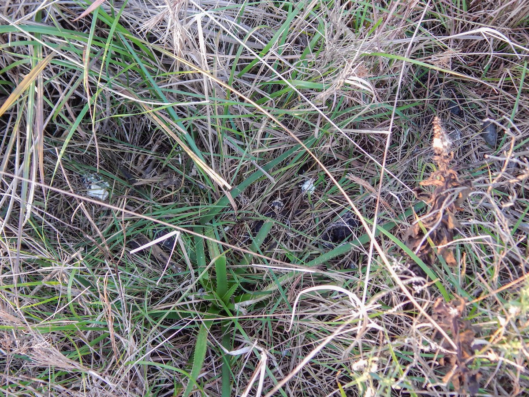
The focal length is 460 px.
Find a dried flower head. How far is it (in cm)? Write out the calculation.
Pixel: (440, 138)
Edges: (435, 116), (445, 156)
Apparent span = √((445 − 435)² + (156 − 116)²) = 41 px
Real span ≈ 5.0 cm
Distance = focal length × real span ÷ apparent span = 460 × 5.0 ÷ 41 = 56.1 cm
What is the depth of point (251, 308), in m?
0.78
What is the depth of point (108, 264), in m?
0.75
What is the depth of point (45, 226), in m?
0.79
